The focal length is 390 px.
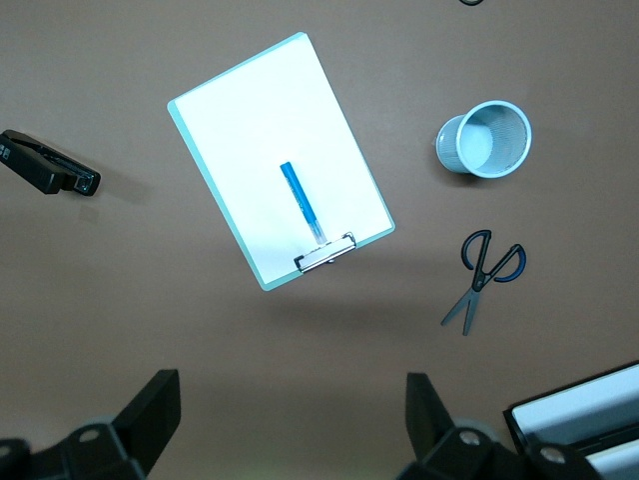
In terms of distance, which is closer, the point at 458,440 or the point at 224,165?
the point at 458,440

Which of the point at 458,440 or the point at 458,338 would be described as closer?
the point at 458,440

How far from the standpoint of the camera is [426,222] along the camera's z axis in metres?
0.57

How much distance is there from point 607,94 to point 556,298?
0.30 m

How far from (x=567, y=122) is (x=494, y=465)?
58.5 centimetres

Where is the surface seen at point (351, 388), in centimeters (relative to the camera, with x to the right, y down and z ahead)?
(4.8, 23.3, 61.2)

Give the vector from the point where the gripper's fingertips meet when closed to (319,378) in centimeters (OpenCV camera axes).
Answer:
(0.6, 15.7, 44.7)

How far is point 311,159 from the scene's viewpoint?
1.832ft

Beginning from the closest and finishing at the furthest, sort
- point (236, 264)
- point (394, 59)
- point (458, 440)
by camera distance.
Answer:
point (458, 440), point (394, 59), point (236, 264)

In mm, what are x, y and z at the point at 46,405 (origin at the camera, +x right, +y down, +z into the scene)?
(-453, 269, 630)

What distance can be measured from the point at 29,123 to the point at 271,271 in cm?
41.5

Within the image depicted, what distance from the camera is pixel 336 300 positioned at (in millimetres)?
591

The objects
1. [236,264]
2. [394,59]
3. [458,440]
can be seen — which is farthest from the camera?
[236,264]

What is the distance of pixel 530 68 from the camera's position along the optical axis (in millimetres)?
533

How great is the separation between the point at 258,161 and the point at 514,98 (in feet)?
1.23

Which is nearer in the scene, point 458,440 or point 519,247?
point 458,440

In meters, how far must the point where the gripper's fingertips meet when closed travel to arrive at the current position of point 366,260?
0.42

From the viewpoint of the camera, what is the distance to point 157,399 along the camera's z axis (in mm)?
128

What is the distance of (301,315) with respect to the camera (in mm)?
596

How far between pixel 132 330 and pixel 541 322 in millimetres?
637

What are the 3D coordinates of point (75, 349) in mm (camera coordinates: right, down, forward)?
(-395, 173, 614)

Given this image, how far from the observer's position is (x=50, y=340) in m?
0.61

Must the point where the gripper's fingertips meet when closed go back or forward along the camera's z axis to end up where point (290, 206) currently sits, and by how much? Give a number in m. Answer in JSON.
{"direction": "forward", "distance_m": 0.405}

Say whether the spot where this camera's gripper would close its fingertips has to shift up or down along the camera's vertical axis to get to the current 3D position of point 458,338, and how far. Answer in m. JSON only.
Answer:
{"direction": "down", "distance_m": 0.090}

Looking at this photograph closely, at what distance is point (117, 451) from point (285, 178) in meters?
0.48

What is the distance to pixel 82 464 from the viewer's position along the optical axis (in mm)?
95

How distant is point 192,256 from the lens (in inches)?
23.08
